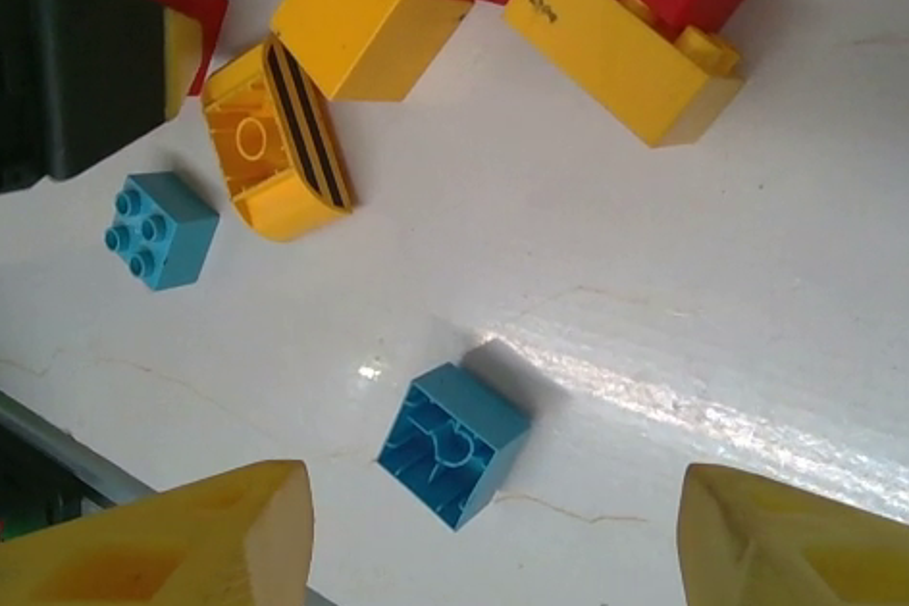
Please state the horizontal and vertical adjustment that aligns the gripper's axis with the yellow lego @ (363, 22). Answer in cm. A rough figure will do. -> To center the yellow lego @ (363, 22) on the tool axis, the gripper moves 3cm to the left and 3cm up.
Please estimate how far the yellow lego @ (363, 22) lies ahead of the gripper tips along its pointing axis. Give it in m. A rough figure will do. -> 0.13m in the pointing direction.
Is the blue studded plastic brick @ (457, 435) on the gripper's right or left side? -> Confirmed: left.
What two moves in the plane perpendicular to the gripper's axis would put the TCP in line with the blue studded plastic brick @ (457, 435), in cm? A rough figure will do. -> To center the blue studded plastic brick @ (457, 435) on the tool axis, the gripper moves 1cm to the left and 8cm down.
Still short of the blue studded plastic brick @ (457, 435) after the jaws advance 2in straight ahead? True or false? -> True
